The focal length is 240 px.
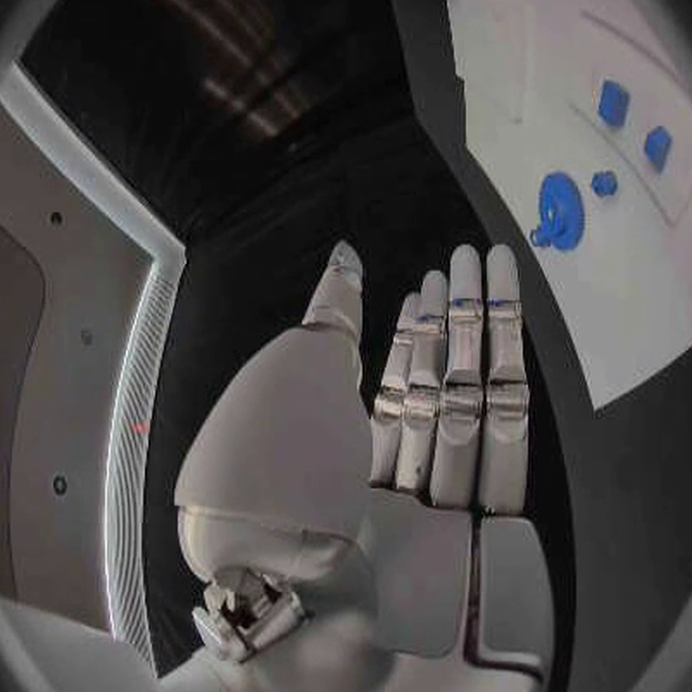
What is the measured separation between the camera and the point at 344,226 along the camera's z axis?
0.949 m

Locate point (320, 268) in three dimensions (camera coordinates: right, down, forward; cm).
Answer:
(-10.5, -25.3, 92.5)

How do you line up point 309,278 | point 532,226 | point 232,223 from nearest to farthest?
1. point 532,226
2. point 309,278
3. point 232,223

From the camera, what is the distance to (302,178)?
1179 mm

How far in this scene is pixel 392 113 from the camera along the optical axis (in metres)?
1.025

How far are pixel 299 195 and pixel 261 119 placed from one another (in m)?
0.448

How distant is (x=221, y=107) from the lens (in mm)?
931

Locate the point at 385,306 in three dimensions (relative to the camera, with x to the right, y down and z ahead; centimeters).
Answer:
(13.3, -10.7, 77.5)

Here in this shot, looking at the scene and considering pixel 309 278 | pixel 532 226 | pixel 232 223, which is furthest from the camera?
pixel 232 223

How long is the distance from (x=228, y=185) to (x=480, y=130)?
61.24 inches

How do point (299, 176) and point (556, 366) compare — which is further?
point (299, 176)

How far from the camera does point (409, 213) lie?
2.741 ft

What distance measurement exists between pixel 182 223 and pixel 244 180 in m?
0.635

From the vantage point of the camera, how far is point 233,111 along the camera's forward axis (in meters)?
0.963

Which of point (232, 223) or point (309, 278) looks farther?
point (232, 223)

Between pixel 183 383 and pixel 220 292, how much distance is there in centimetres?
47.1

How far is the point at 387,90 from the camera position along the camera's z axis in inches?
37.00

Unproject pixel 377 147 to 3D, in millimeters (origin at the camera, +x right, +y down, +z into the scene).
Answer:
(155, -799, 1015)

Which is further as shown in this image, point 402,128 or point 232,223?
point 232,223

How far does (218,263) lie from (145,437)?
1039mm

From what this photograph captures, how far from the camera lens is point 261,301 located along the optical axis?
103.1 cm

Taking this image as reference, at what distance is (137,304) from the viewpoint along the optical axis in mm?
1200

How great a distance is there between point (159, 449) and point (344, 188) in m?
1.589
